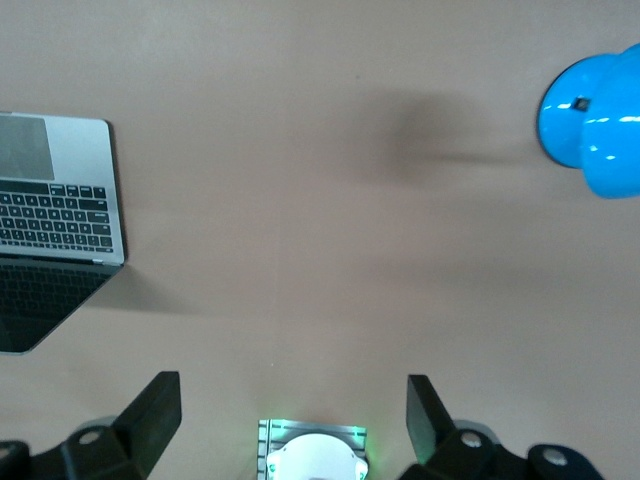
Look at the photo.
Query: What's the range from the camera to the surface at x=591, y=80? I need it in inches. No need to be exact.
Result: approx. 18 in
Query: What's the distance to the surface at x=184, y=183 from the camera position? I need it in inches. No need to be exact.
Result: approx. 21 in
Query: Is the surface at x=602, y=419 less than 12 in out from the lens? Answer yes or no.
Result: no
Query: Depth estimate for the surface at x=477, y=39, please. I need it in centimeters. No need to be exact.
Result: approx. 48 cm
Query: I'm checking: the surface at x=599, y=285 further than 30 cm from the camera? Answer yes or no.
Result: yes
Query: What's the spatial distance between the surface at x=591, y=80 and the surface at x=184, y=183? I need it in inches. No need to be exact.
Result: approx. 21 in
